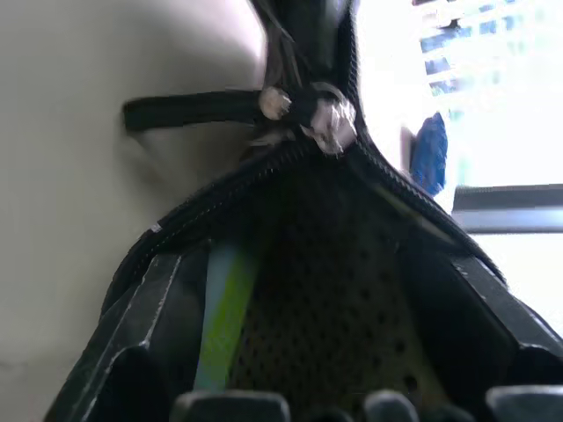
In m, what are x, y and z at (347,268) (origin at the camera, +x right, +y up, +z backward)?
(0.019, -0.016, -0.095)

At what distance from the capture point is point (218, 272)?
0.10 m

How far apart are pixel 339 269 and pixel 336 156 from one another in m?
0.03

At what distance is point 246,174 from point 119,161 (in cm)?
5.2

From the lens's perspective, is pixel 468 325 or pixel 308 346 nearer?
pixel 468 325

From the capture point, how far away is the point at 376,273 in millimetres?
91

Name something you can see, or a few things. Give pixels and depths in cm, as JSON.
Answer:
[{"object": "stubby light green highlighter", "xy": [224, 307], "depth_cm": 10.2}]

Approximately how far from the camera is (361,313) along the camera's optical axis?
9.3 centimetres

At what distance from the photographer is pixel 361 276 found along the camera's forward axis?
3.67 inches

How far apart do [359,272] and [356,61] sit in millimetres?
55

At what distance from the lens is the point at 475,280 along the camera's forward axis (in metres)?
0.07

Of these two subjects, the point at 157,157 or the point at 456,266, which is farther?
the point at 157,157

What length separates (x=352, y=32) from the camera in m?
0.09

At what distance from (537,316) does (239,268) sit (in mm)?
68

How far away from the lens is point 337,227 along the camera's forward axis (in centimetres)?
9.6

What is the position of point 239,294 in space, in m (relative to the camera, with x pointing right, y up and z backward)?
(-0.011, -0.024, -0.101)

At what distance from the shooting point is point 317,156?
0.09 m

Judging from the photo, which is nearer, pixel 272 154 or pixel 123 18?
pixel 272 154
